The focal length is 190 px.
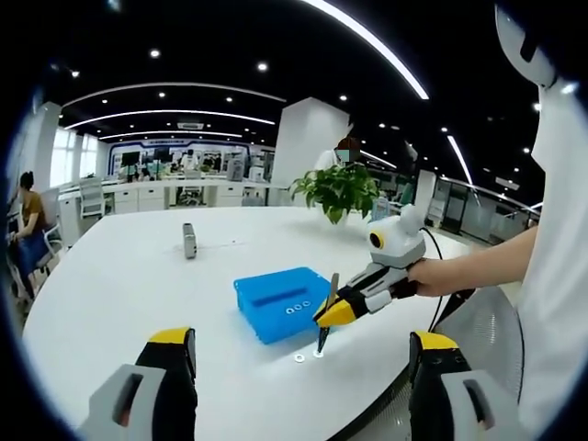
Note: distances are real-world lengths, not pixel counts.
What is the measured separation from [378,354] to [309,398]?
0.139 meters

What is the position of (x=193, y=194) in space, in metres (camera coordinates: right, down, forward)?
(-2.708, -1.049, 4.042)

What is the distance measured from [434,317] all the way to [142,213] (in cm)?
124.0

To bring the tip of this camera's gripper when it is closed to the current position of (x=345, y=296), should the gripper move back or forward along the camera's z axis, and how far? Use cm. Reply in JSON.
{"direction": "forward", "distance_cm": 13.5}

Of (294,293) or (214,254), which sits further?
(214,254)

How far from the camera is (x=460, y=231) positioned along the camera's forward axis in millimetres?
4098

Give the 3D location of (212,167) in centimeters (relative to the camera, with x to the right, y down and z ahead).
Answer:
(-259.9, -196.1, 473.5)

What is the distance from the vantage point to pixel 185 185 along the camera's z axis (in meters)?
2.273

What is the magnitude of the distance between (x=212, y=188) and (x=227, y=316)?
2.814m

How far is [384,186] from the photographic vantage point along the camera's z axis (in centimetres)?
460.1

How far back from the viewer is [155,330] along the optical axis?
21.4 cm

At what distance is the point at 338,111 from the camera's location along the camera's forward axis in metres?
2.833

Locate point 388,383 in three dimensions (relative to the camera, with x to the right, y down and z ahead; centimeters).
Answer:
(11.8, 20.8, 20.0)

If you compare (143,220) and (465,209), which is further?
(465,209)

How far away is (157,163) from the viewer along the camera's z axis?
361.6cm

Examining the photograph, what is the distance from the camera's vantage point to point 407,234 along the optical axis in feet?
0.736

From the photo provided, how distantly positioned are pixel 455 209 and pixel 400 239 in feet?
18.750

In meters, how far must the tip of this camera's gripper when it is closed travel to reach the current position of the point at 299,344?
0.187

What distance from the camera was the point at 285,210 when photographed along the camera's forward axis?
3.910 ft

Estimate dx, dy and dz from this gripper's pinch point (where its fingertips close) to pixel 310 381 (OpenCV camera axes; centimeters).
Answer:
(0.2, 13.1, 8.9)

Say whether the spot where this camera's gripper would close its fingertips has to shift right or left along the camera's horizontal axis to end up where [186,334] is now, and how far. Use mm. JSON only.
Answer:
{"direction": "left", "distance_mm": 67}

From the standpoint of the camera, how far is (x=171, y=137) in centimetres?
395.7

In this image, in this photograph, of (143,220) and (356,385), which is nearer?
(356,385)

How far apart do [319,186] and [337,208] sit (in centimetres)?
12.3

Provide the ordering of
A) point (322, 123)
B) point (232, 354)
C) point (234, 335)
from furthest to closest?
point (322, 123), point (234, 335), point (232, 354)

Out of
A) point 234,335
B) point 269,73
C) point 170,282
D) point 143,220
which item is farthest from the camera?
point 269,73

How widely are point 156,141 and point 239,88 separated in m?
3.229
